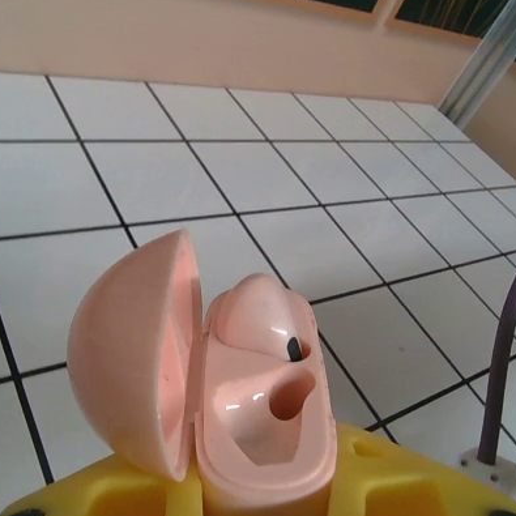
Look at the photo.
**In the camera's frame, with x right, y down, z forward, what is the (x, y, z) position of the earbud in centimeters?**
(0.1, 0.9, 8.5)

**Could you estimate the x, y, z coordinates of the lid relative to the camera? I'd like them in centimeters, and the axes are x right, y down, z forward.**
(-1.5, 1.0, 6.7)

